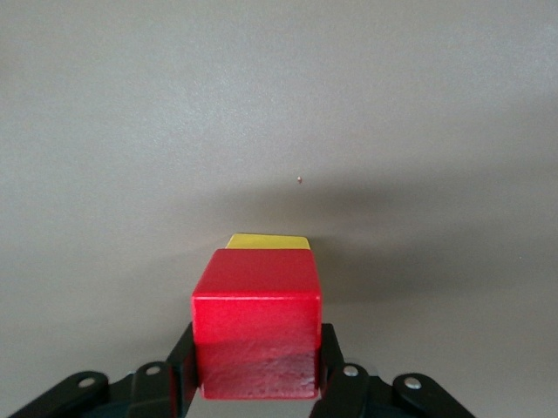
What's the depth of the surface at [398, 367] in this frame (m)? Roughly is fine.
0.24

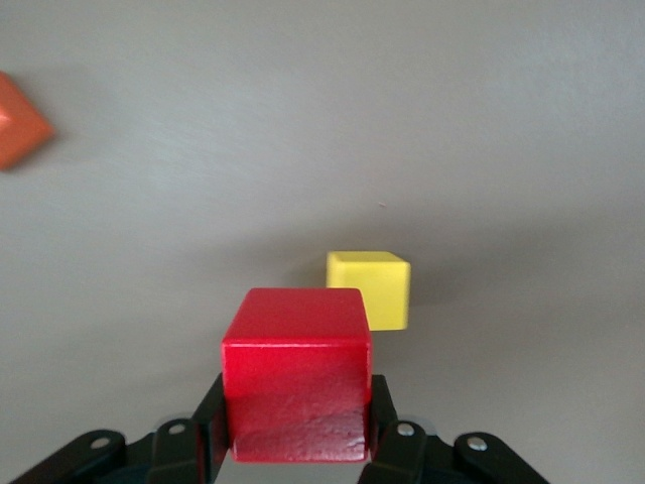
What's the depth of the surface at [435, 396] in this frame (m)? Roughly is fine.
0.34

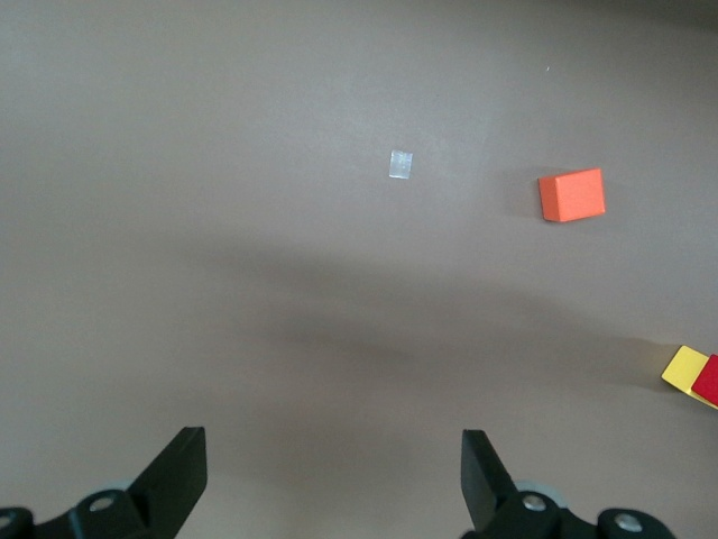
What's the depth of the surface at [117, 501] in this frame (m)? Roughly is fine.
0.11

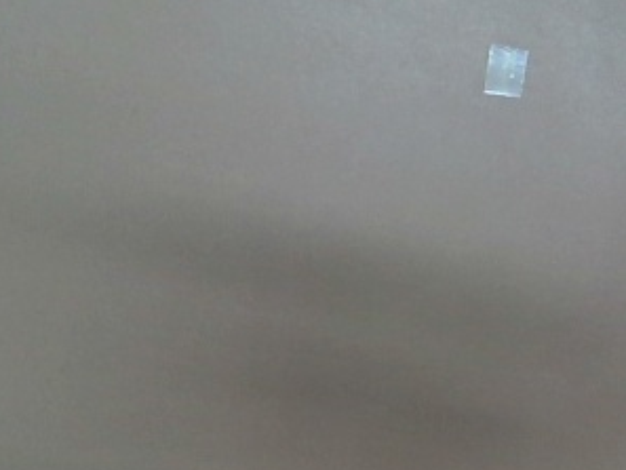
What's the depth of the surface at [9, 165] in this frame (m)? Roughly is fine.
0.56

